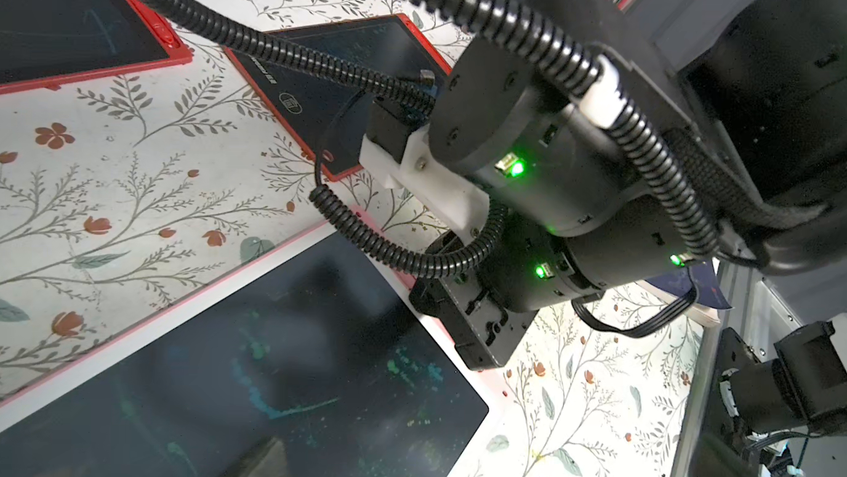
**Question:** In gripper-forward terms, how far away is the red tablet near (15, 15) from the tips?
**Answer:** About 22.3 centimeters, forward only.

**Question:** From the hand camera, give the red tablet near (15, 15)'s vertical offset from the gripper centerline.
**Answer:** The red tablet near (15, 15) is 7.8 centimeters up.

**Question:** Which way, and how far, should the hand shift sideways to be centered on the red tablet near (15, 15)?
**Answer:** 29.3 centimeters left, approximately.

